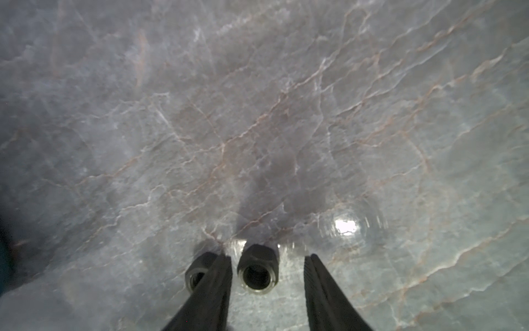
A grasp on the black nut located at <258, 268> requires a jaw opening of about 0.9in.
